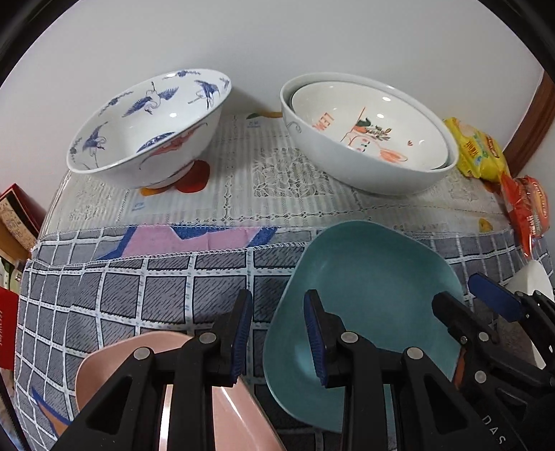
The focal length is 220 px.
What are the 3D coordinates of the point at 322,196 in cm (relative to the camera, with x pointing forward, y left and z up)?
(20.6, -4.2, 2.8)

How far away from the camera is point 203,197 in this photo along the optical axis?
0.664ft

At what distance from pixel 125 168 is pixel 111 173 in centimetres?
1.3

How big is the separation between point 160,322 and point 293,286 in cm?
9.6

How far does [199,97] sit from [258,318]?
24.4 cm

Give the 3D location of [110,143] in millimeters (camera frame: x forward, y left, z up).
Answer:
(195, 199, 103)

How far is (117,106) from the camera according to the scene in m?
0.19

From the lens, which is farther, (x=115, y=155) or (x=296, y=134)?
(x=115, y=155)

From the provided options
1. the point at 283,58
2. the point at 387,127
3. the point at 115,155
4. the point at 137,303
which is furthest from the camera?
the point at 387,127

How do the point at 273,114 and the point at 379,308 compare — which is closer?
the point at 379,308

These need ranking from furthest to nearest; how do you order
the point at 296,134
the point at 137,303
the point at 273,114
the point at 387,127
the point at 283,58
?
the point at 273,114 > the point at 387,127 > the point at 283,58 > the point at 296,134 > the point at 137,303

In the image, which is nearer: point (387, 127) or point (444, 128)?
point (444, 128)

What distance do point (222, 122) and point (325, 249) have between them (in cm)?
23.0

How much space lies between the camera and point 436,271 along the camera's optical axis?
137mm

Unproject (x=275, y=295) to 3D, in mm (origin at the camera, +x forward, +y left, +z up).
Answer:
(144, 1, -47)

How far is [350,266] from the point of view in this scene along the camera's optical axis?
0.15m

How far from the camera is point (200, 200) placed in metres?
0.20

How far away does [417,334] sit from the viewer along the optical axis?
0.426 feet

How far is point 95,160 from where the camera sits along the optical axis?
171 millimetres

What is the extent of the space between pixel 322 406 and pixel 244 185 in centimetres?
19.4

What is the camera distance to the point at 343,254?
151 millimetres

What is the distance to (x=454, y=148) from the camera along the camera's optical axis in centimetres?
16.6

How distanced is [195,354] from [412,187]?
0.636ft
